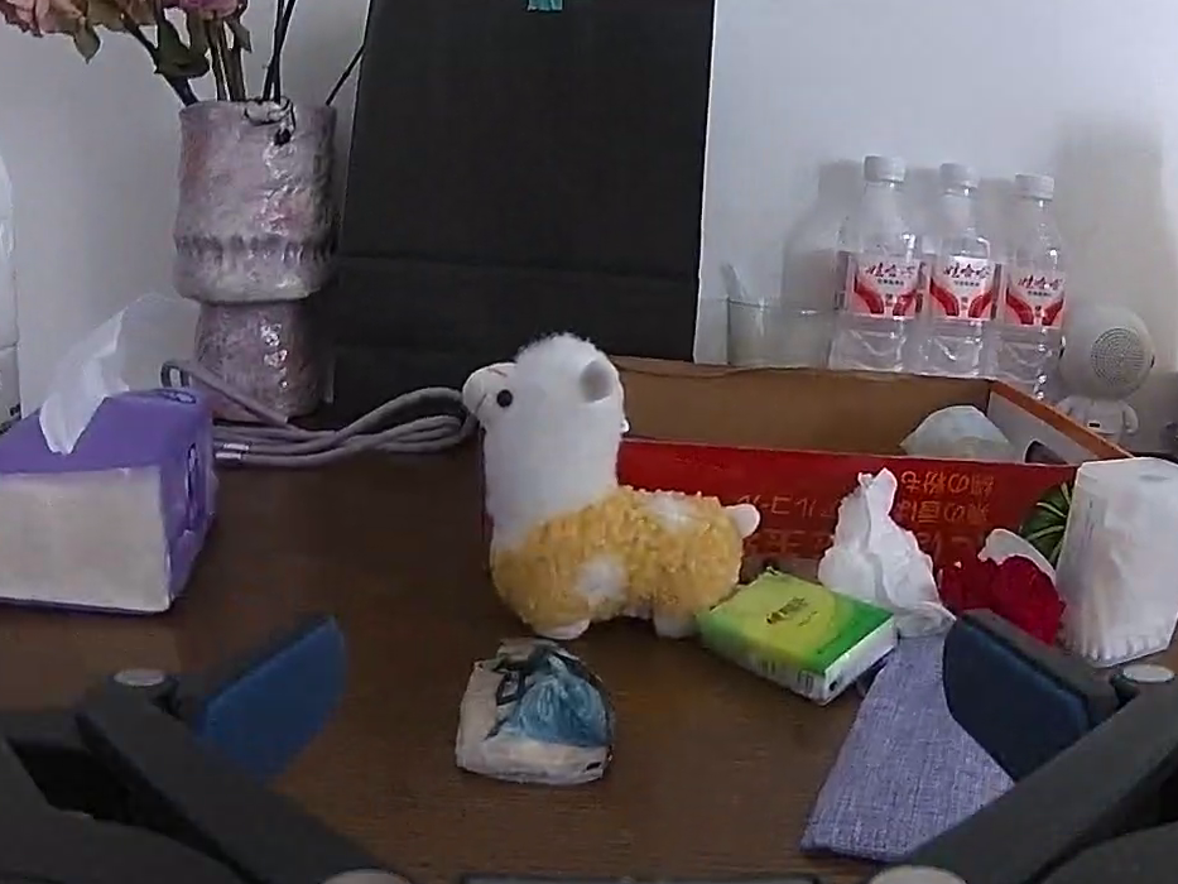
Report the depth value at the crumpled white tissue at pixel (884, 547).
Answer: 38.0 cm from the camera.
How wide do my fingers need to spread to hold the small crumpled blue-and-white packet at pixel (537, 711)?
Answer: Approximately 5.0 cm.
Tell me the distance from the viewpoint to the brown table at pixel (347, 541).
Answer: The depth is 46.1 cm.
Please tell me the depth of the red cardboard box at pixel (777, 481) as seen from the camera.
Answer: Roughly 39.5 cm from the viewpoint.
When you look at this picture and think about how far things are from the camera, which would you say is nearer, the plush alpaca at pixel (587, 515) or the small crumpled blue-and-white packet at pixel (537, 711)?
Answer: Going with the small crumpled blue-and-white packet.
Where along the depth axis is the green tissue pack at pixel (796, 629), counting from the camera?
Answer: It's 34.6 cm away.
